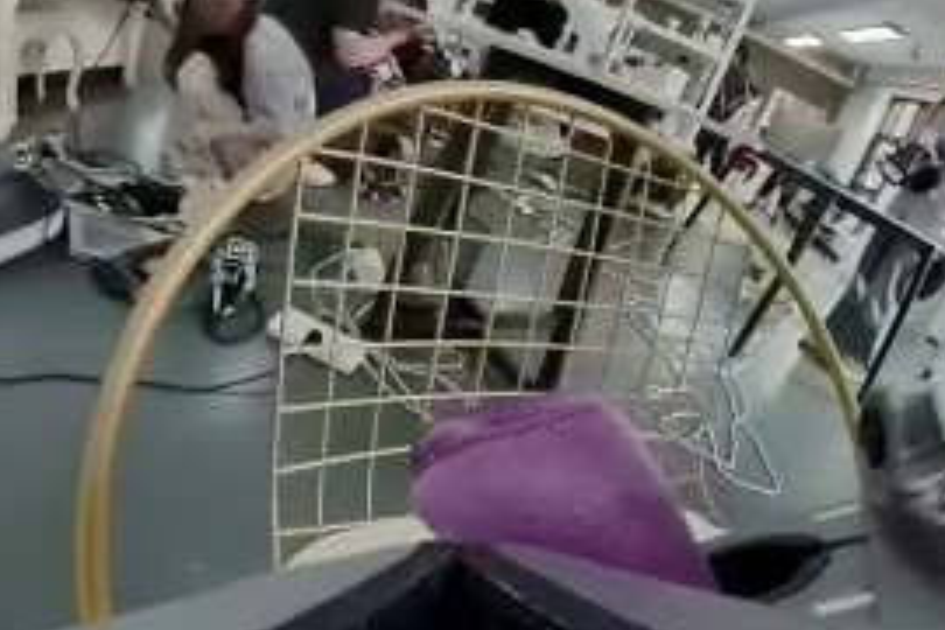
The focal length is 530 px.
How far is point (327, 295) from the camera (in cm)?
134.4
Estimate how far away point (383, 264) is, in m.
1.53
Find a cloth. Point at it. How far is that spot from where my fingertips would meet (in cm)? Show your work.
Where the fingertips would meet: at (476, 534), depth ≈ 11.0 cm
Cloth: at (558, 488), depth ≈ 15.1 cm
Ahead = object depth − fingertip depth = 15.1 − 11.0 = 4.1 cm
Right of the fingertips ≈ 2.7 cm
Down from the fingertips ≈ 0.6 cm
Distance = √(ahead² + right² + down²) = √(4.1² + 2.7² + 0.6²) = 4.9 cm
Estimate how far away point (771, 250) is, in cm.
38.9
